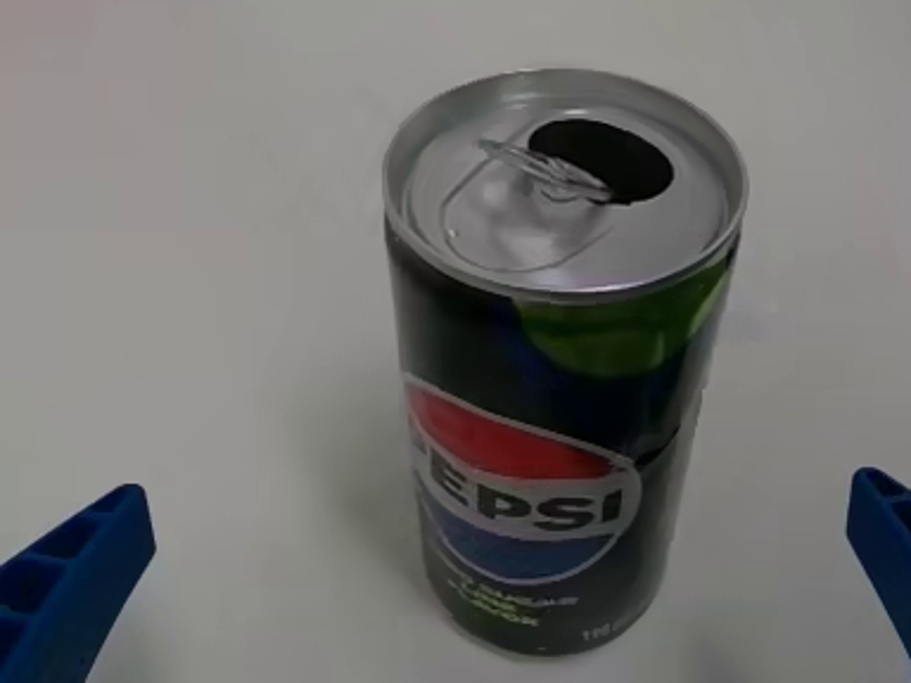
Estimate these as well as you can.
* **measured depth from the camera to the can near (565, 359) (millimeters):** 123
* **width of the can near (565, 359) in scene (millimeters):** 48
